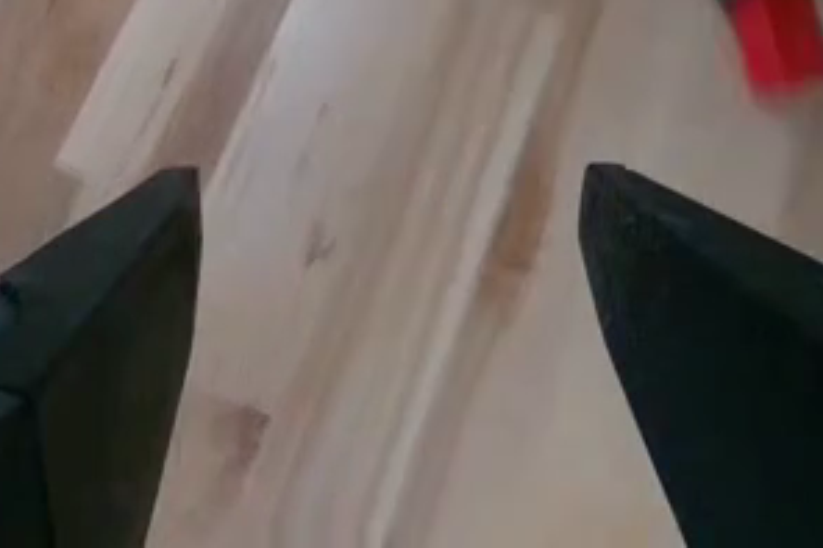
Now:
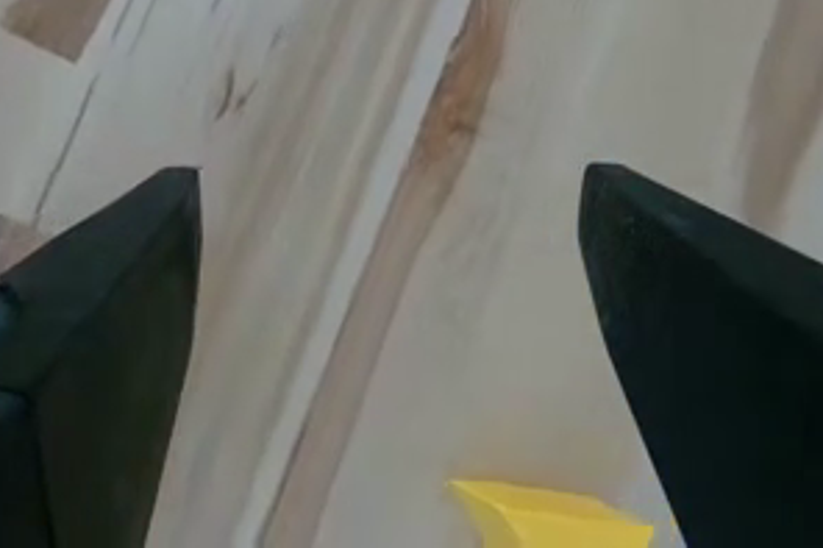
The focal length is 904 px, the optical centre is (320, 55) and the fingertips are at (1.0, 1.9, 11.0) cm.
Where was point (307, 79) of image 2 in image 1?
[382, 227]
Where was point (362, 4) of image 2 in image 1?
[427, 159]
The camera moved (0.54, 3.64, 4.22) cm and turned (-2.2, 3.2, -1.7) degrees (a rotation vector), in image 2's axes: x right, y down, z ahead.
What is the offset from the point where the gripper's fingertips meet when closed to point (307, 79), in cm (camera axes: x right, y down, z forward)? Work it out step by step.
Match in image 1: (382, 227)
Lens distortion: small
Without the rotation = (382, 227) rotated by (2.2, -3.2, 1.7) degrees = (327, 192)
Shift in y = 192 - 79 = 113 px
Pixels from centre = 192 - 55 = 137 px
Depth = (focal length * move down - pixels from centre * move ahead) / shift = (904 * 3.64 - 137 * 4.22) / 113 = (3290.56 - 578.14) / 113 = 2712.42 / 113 = 24.0 cm
Right of the camera = (x - centre x) * depth / focal length = (307 - 320) * 24.0 / 904 = -0.3 cm
Down from the camera = (y - centre y) * depth / focal length = (79 - 55) * 24.0 / 904 = 0.6 cm
From the fingertips = (right, down, depth) - fingertips = (-0.3, 0.6, 24.0) - (1.0, 1.9, 11.0) = (-1.3, -1.3, 13.0) cm
Between the fingers? no
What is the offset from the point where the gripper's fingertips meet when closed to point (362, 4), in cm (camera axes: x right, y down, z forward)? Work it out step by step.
Match in image 1: (427, 159)
Lens distortion: small
Without the rotation = (427, 159) rotated by (2.2, -3.2, 1.7) degrees = (373, 126)
Shift in y = 126 - 4 = 122 px
Pixels from centre = 126 - 55 = 71 px
Depth = (focal length * move down - pixels from centre * move ahead) / shift = (904 * 3.64 - 71 * 4.22) / 122 = (3290.56 - 299.62) / 122 = 2990.94 / 122 = 24.5 cm
Right of the camera = (x - centre x) * depth / focal length = (362 - 320) * 24.5 / 904 = 1.1 cm
Down from the camera = (y - centre y) * depth / focal length = (4 - 55) * 24.5 / 904 = -1.4 cm
From the fingertips = (right, down, depth) - fingertips = (1.1, -1.4, 24.5) - (1.0, 1.9, 11.0) = (0.1, -3.3, 13.5) cm
Between the fingers? no
